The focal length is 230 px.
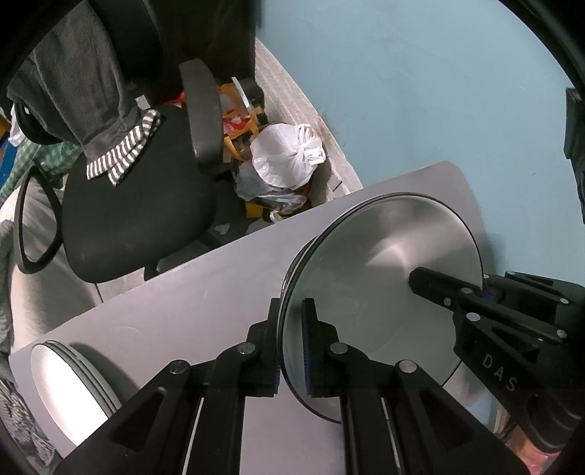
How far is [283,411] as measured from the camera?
0.180 meters

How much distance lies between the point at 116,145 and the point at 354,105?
0.567m

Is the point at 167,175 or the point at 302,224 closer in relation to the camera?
the point at 302,224

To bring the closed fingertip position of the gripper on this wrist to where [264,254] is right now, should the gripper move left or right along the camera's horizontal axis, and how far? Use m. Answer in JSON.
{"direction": "left", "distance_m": 0.024}

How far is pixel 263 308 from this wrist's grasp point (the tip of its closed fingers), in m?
0.067

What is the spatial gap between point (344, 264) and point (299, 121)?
68.3cm

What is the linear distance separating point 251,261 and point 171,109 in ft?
1.646

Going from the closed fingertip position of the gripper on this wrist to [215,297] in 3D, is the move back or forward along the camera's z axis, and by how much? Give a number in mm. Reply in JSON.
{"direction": "forward", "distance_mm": 56}

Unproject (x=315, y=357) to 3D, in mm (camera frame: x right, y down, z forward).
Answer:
(8, 41, 76)

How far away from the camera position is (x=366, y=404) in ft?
0.165

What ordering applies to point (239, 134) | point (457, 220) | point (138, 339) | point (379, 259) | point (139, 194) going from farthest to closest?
point (239, 134), point (139, 194), point (138, 339), point (379, 259), point (457, 220)

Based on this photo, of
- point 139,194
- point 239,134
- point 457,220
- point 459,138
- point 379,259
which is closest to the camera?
point 457,220

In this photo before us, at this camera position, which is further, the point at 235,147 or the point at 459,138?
the point at 235,147

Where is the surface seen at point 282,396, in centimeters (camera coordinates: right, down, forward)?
(-1.0, 14.5, 18.3)

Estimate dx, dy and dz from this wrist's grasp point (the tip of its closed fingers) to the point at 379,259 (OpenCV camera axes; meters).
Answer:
(0.054, -0.027, 0.000)

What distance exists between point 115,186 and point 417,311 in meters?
0.600

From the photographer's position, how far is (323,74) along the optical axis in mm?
411

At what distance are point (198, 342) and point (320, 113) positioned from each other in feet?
1.937

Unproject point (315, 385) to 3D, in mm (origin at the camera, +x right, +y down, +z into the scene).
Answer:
(8, 46, 64)

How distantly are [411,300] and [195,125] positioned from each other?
12.97 inches

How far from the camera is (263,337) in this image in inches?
3.47

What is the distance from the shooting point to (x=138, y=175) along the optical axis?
0.407 meters

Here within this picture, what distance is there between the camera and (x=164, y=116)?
419 mm

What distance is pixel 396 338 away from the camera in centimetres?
13.2

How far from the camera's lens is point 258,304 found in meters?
0.190

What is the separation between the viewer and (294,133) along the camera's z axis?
1.786 feet

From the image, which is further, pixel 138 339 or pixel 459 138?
pixel 459 138
